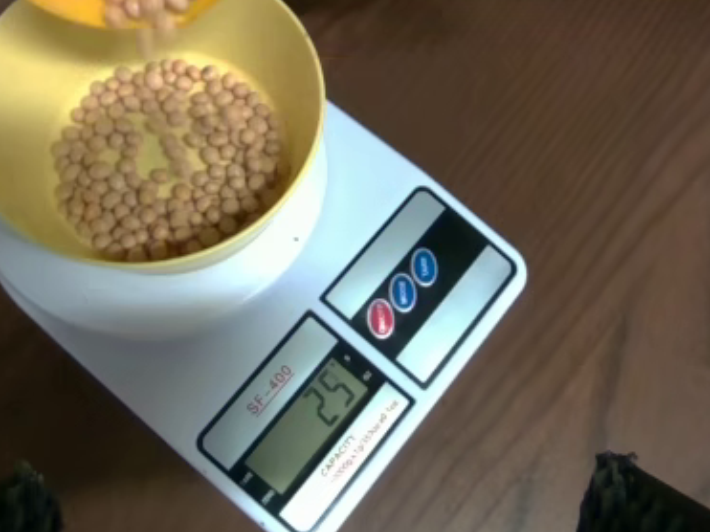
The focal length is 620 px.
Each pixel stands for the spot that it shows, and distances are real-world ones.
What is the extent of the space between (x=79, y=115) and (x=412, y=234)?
142 millimetres

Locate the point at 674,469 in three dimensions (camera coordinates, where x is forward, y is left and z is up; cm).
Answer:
(26.1, -13.2, -8.5)

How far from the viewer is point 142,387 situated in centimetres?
23.0

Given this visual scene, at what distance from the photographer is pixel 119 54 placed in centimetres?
24.5

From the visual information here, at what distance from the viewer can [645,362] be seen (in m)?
0.275

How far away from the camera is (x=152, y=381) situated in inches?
9.10

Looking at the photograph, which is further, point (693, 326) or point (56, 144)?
point (693, 326)

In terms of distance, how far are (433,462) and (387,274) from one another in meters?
0.079

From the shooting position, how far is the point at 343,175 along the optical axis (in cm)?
26.7

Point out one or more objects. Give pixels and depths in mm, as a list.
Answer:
- bowl (280, 69): 233 mm
- scale (444, 328): 256 mm

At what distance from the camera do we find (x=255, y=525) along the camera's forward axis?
0.239 meters

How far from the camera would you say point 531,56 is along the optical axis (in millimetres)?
324

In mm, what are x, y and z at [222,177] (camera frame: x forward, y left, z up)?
(230, 49, 33)

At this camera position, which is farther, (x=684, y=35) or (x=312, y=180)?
(x=684, y=35)

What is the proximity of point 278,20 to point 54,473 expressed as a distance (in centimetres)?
19.4

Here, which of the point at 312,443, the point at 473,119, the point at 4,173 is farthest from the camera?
the point at 473,119

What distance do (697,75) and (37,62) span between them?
312 mm

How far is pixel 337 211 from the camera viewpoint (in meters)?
0.261
